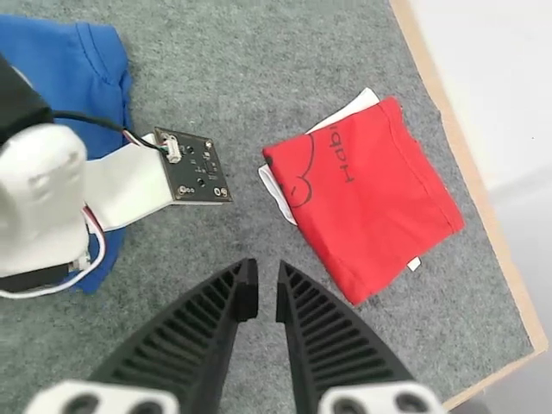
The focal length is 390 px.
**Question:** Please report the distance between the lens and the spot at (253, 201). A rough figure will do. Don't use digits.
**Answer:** Thirty-three centimetres

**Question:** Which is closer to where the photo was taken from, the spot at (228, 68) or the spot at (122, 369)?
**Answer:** The spot at (122, 369)

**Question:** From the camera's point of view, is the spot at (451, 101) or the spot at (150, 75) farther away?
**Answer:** The spot at (451, 101)

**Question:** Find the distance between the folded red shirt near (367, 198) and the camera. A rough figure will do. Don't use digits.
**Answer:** Thirty-five centimetres

